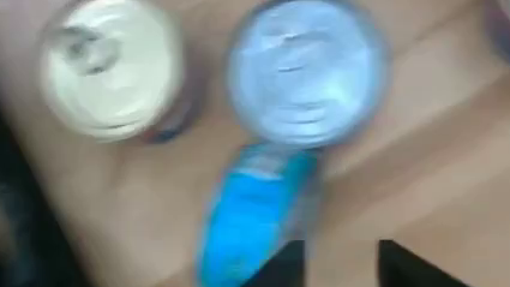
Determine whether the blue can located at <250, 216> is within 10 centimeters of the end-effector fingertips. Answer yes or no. yes
